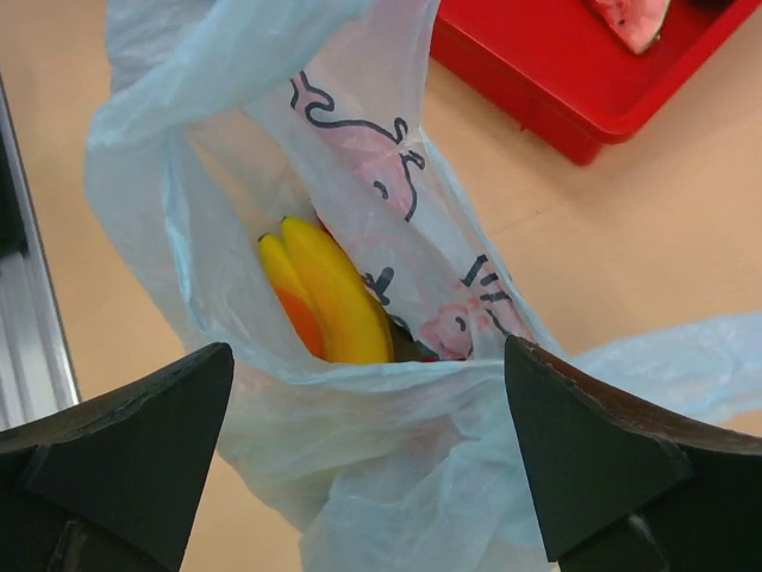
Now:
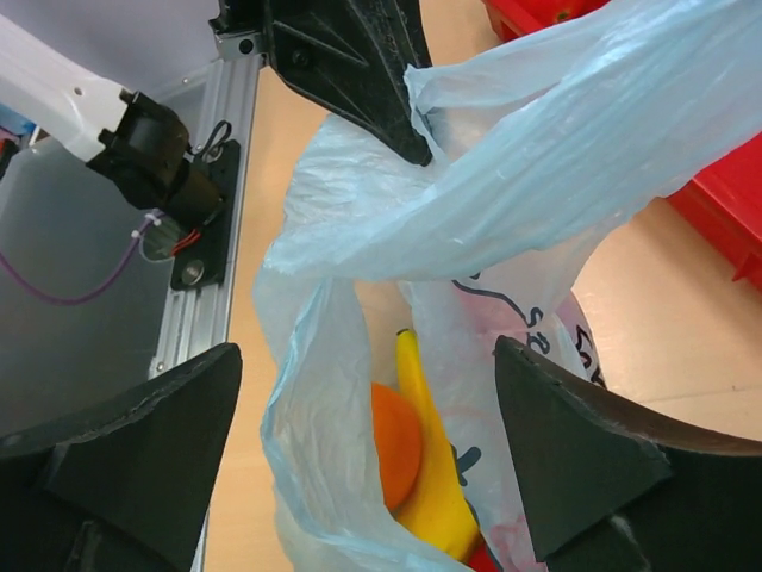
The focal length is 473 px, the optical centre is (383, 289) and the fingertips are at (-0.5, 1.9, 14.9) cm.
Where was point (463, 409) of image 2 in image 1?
[367, 239]
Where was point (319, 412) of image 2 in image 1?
[229, 297]
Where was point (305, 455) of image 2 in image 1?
[241, 336]
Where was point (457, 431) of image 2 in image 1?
[368, 260]
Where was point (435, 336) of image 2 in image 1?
[320, 181]
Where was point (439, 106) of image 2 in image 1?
out of view
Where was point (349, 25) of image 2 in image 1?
out of view
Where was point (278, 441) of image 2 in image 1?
[214, 331]
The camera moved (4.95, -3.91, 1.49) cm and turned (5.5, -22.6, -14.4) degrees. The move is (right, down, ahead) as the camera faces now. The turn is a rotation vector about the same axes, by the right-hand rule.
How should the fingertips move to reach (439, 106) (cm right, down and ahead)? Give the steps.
In image 1: out of view, so can't triangulate
Estimated depth ≈ 15.2 cm
Right of the camera = (x − centre x) × depth / focal length = (439 − 383) × 15.2 / 473 = 1.8 cm
Down from the camera = (y − centre y) × depth / focal length = (106 − 289) × 15.2 / 473 = -5.9 cm
From the fingertips = (right, down, depth) − fingertips = (1.8, -5.9, 15.2) − (-0.5, 1.9, 14.9) = (2.3, -7.8, 0.3) cm
Between the fingers? no
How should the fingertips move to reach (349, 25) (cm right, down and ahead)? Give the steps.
In image 1: out of view, so can't triangulate
Estimated depth ≈ 16.4 cm
Right of the camera = (x − centre x) × depth / focal length = (349 − 383) × 16.4 / 473 = -1.2 cm
Down from the camera = (y − centre y) × depth / focal length = (25 − 289) × 16.4 / 473 = -9.2 cm
From the fingertips = (right, down, depth) − fingertips = (-1.2, -9.2, 16.4) − (-0.5, 1.9, 14.9) = (-0.7, -11.1, 1.5) cm
Between the fingers? no
